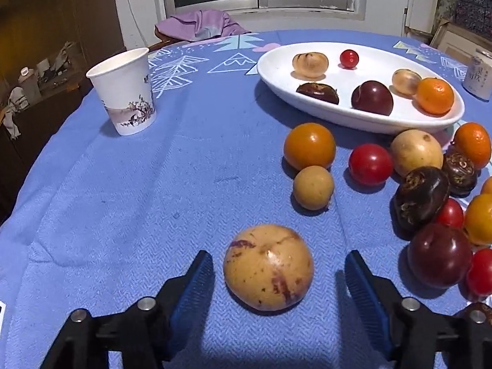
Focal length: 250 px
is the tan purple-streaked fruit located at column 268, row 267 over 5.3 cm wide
No.
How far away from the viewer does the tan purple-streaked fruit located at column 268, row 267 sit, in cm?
10 cm.
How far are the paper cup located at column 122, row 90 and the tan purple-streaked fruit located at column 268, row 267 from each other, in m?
0.22 m.
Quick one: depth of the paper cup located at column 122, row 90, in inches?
8 in.
